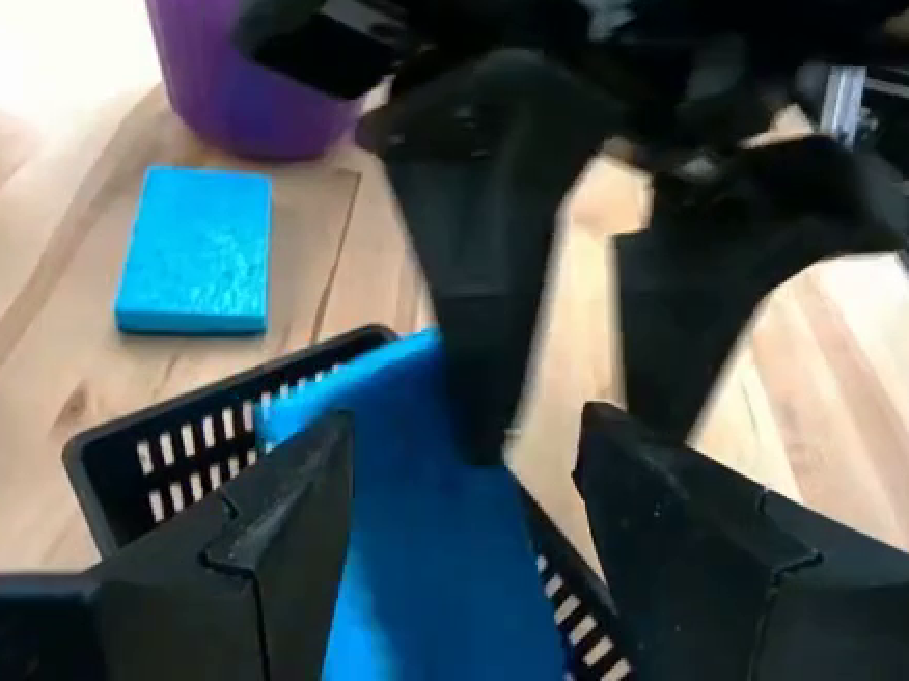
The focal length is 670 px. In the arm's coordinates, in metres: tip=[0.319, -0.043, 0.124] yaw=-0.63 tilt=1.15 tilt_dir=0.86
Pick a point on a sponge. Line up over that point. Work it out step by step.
Sponge: at (426, 515)
Spot straight below the gripper: (425, 544)
Error right in the image ~ -0.001 m
Error up in the image ~ 0.006 m
Image right, in the arm's axes = (cos(yaw), sin(yaw)) = (cos(-0.63), sin(-0.63)) = (0.808, -0.589)
Image up, in the arm's axes = (-sin(yaw), cos(yaw)) = (0.589, 0.808)
Move = error right * image right + error up * image up = -0.001 * (0.808, -0.589) + 0.006 * (0.589, 0.808) = (0.003, 0.005) m
Goal = tip + move = (0.319, -0.043) + (0.003, 0.005) = (0.322, -0.038) m
Length of the move = sqrt(0.003**2 + 0.005**2) = 0.006 m
Lined up before moving (within 0.02 m)? 0.006 < 0.02, so yes
